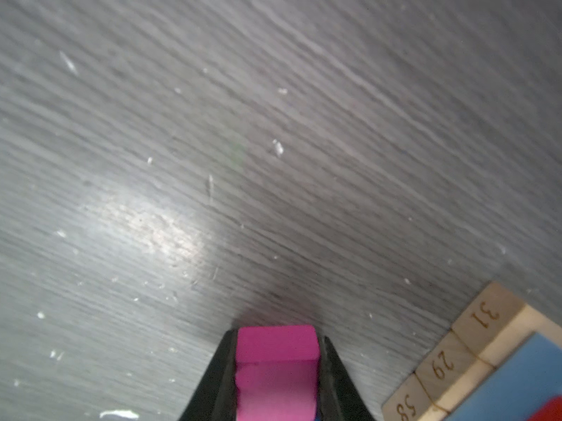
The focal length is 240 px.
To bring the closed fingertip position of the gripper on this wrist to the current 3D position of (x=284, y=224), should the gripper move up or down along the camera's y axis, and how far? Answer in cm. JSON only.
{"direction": "up", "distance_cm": 4.6}

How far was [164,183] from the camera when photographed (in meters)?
0.074

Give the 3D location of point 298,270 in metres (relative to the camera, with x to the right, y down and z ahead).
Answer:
(0.006, 0.020, 0.084)

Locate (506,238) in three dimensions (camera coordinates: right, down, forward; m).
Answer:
(0.082, 0.009, 0.083)

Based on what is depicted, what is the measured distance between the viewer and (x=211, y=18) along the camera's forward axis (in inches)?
2.45

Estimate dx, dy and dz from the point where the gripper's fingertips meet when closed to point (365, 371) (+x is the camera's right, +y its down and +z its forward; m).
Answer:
(0.034, 0.013, 0.005)

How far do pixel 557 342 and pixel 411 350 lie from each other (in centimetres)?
4.7

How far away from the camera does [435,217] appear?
0.262 feet

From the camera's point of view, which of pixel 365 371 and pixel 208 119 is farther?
pixel 365 371

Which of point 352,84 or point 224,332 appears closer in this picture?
point 352,84

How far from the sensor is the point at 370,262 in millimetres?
84

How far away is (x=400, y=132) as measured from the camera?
0.071 metres

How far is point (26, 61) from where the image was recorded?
65mm

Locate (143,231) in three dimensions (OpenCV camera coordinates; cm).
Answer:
(-4.5, 0.6, 7.9)

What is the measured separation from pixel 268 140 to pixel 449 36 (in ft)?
0.188

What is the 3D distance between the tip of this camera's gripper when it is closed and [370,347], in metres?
0.035

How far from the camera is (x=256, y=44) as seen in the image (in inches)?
2.53

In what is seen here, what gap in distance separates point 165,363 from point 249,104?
0.318ft

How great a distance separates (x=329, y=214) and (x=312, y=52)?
4.5 centimetres

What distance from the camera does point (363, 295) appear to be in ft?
0.289

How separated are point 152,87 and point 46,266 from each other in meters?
0.067

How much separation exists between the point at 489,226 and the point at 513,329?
0.034 metres

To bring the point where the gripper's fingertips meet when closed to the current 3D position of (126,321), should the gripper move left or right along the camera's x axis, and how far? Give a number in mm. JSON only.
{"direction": "left", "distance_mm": 58}

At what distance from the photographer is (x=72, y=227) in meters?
0.078

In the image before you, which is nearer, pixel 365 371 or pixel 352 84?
pixel 352 84
